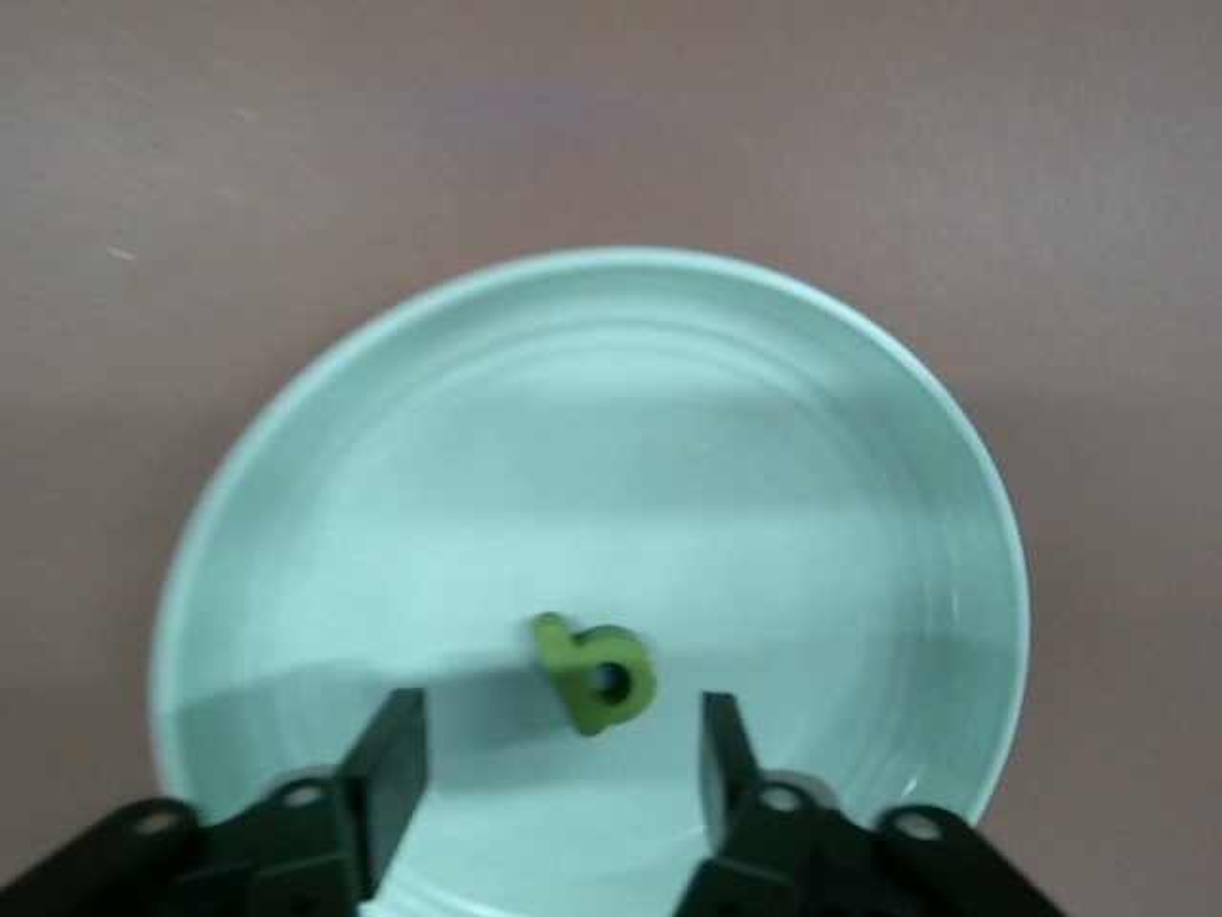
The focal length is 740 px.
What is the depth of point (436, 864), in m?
0.19
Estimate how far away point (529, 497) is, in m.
0.18
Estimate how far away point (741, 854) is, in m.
0.10
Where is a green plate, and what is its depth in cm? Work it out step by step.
Location: (764, 440)
Opposite edges: (168, 582), (1026, 582)
Size in the image = 1026 − 168 = 858 px
True size ≈ 19.1 cm
Distance from the camera = focal length × true size ÷ size in the image = 740 × 19.1 ÷ 858 = 16.5 cm
